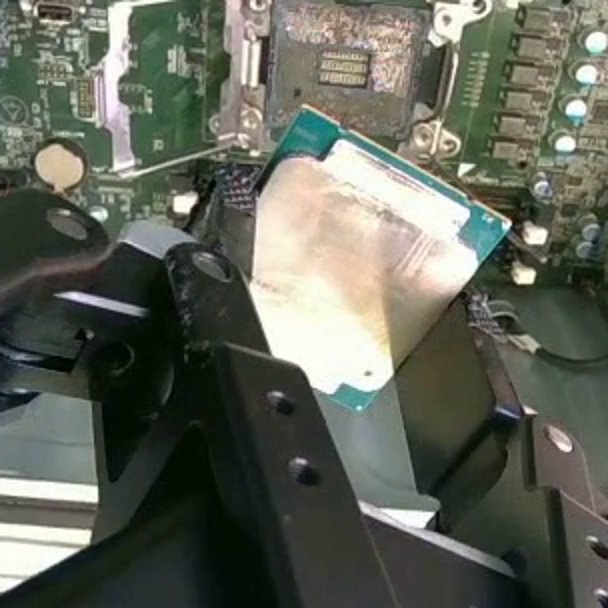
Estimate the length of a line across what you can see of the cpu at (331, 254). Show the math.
Real size ~ 4.0 cm
Edge pixels: (255, 208), (434, 317)
Size in the image = sqrt((434 - 255)**2 + (317 - 208)**2) = 210 px
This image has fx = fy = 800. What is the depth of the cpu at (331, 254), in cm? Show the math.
Distance from the camera = focal length * real size / size in the image = 800 * 4.0 / 210 = 15.2 cm
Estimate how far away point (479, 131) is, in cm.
32.2
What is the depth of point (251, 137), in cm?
32.1
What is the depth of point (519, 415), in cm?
12.3
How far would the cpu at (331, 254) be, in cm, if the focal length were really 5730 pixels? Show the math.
Distance from the camera = focal length * real size / size in the image = 5730 * 4.0 / 210 = 109.1 cm
